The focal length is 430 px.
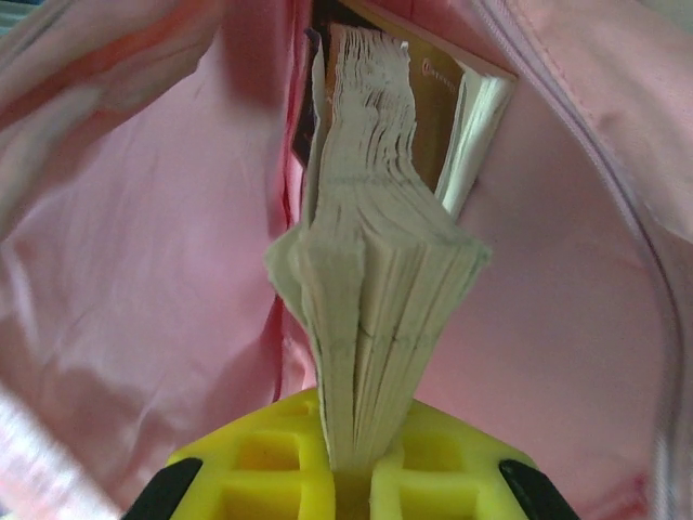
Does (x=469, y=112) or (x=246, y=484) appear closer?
(x=246, y=484)

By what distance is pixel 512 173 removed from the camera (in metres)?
0.178

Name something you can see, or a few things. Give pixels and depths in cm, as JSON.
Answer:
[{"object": "book", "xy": [373, 271], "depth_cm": 5.7}]

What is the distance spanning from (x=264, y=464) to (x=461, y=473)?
3.3 cm

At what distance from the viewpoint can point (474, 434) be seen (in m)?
0.070

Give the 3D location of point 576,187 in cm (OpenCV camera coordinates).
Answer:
(9.0, -2.8, 16.4)

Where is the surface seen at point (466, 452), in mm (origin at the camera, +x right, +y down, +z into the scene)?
(19, 30, 66)

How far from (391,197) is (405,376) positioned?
0.088 feet

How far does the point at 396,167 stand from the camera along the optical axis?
7.3cm

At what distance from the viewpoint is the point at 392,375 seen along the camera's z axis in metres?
0.060

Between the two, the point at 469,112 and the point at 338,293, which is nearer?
the point at 338,293

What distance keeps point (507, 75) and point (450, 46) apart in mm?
30

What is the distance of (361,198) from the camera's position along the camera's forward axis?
65mm

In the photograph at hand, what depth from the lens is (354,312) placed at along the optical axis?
57 millimetres

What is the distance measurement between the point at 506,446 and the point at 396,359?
0.082 feet

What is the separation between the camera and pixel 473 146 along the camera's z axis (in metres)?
0.177

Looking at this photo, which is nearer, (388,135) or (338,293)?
(338,293)

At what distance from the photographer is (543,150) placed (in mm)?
170
